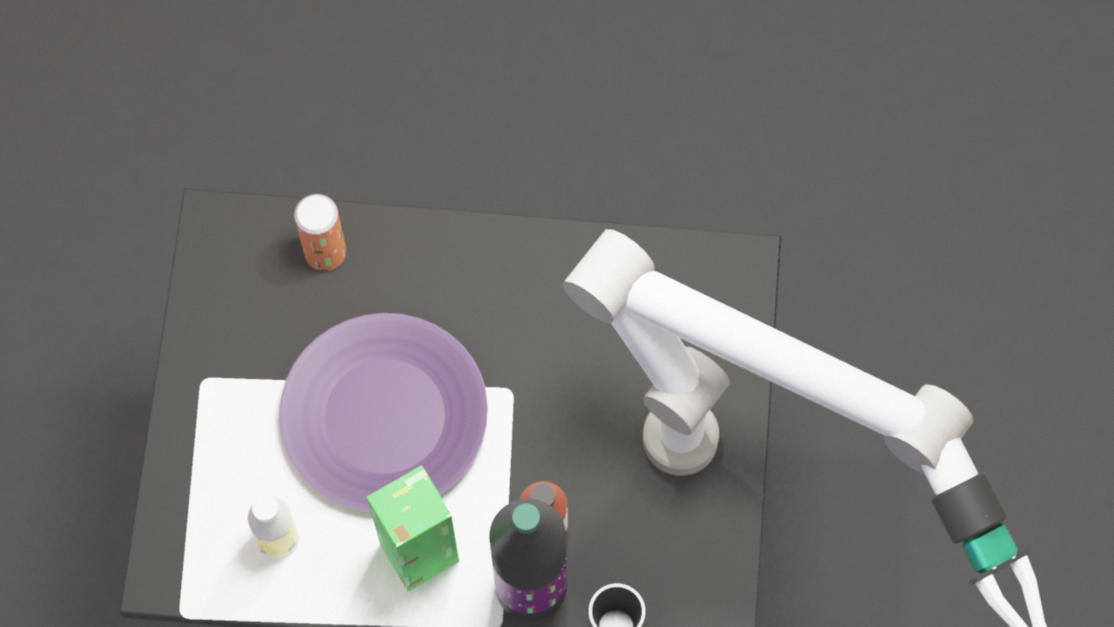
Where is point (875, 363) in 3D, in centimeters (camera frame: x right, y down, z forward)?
(50.8, 8.0, 410.6)

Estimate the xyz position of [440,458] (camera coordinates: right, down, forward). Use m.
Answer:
(-0.144, 0.180, 3.196)

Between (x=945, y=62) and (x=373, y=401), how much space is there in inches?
58.05

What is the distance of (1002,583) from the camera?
3.98m

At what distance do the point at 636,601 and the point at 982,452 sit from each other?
114.5cm

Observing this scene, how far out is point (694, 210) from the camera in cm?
420.1

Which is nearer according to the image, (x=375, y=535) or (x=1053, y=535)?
(x=375, y=535)

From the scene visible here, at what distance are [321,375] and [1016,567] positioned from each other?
0.89 metres

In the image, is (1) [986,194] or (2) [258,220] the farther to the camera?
(1) [986,194]

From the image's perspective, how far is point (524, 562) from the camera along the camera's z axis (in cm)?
290.2

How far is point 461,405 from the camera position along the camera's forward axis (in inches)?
126.68

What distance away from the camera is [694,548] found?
3.16 m

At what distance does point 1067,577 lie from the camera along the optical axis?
13.066 ft

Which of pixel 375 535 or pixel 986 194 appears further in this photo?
pixel 986 194

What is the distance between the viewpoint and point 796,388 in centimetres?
291.8

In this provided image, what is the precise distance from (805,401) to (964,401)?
0.25 metres

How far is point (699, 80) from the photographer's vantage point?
4.28m
